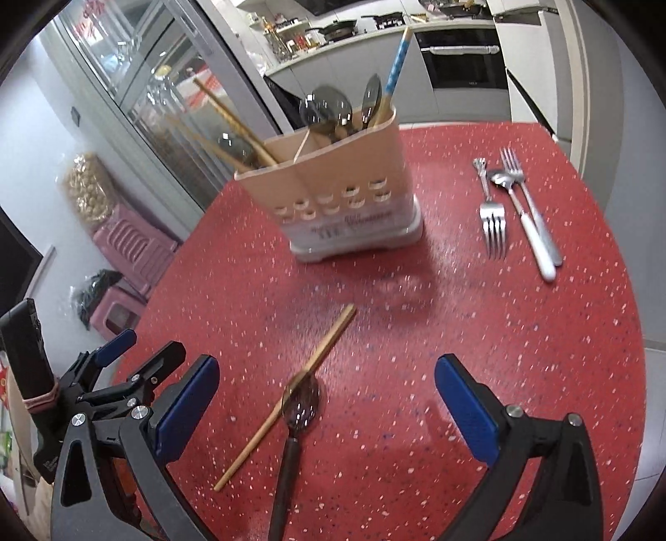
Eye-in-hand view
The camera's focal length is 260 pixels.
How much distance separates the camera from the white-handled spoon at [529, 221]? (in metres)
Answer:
Approx. 0.196 m
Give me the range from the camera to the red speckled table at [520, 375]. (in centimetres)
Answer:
Approx. 14.2 cm
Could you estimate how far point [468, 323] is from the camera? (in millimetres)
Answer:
Approx. 186 mm
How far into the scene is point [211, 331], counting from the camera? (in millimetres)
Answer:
Approx. 310 mm
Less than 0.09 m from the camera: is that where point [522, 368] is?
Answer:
No
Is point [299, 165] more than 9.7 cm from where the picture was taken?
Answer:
Yes
